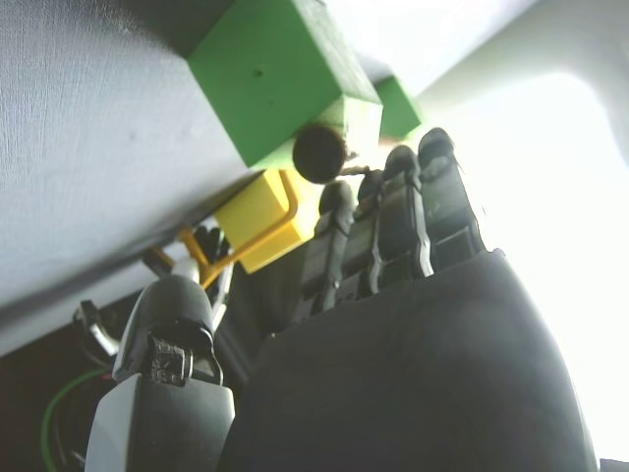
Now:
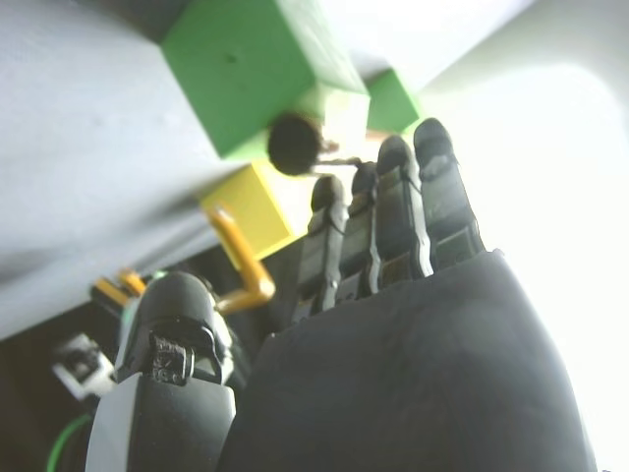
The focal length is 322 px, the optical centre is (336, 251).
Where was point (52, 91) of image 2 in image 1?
[94, 107]
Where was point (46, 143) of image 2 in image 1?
[83, 154]
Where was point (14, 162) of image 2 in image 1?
[52, 172]
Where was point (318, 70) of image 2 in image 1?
[342, 82]
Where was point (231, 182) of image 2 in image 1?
[246, 189]
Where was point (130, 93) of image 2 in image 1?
[160, 107]
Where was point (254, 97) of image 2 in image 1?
[279, 107]
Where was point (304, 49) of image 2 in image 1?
[324, 64]
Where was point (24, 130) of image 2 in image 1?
[65, 142]
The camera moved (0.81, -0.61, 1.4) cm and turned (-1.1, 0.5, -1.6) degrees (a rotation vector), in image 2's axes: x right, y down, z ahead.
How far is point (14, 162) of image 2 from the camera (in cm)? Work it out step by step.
In image 1: (52, 172)
Lens distortion: too large to triangulate
Depth ~ 17.1 cm
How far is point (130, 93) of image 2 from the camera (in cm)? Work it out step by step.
In image 1: (160, 107)
Lens distortion: small
With the camera's turn undone = (160, 107) rotated by (1.1, -0.5, 1.6) degrees = (159, 94)
Disparity in x = 159 - 130 = 29 px
Pixels from centre = 159 - 336 = -177 px
Depth = (focal length * move right - pixels from centre * move ahead) / disparity = (322 * 0.81 - (-177) * 1.4) / 29 = (260.82 - (-247.8)) / 29 = 508.62 / 29 = 17.5 cm
